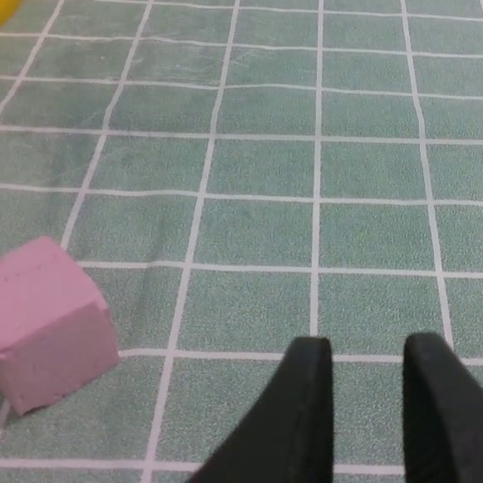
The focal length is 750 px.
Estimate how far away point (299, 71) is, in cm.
39.9
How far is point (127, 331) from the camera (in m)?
0.272
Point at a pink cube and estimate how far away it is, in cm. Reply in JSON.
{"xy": [32, 321], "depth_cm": 22.7}
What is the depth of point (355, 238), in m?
0.312
